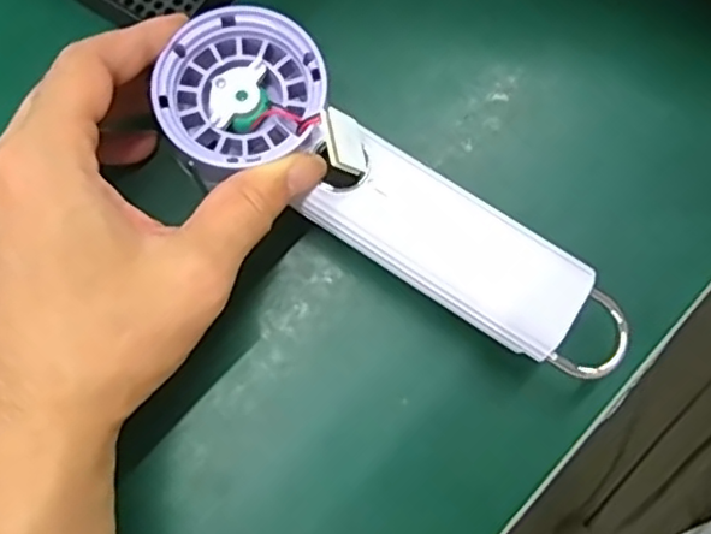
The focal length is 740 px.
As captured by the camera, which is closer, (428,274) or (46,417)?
(46,417)

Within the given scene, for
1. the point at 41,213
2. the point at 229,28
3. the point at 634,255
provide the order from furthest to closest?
1. the point at 634,255
2. the point at 229,28
3. the point at 41,213

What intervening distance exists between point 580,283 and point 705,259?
80 millimetres

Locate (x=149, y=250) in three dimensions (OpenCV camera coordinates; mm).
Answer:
(-62, -5, 219)

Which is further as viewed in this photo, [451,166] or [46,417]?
[451,166]

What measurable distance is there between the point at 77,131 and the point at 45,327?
6.0cm

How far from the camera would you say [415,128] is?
0.323 m

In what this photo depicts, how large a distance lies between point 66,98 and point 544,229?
7.90 inches

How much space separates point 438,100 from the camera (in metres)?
0.326

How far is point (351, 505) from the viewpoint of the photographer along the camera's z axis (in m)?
0.299

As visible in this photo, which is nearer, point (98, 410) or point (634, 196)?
point (98, 410)

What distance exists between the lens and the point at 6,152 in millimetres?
212

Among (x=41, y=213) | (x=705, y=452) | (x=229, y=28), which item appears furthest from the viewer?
(x=705, y=452)

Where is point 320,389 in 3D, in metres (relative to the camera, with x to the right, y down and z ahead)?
(-0.015, 0.048, 0.303)

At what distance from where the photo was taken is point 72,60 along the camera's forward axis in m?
0.232

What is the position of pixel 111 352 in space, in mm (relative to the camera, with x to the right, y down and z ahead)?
(-72, 25, 216)

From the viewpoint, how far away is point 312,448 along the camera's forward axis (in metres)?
0.300

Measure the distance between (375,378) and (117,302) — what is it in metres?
0.125

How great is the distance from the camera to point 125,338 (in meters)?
0.217

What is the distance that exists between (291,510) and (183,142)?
0.486 ft

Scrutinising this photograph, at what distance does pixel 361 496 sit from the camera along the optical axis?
0.984 ft

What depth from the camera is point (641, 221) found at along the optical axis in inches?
12.64
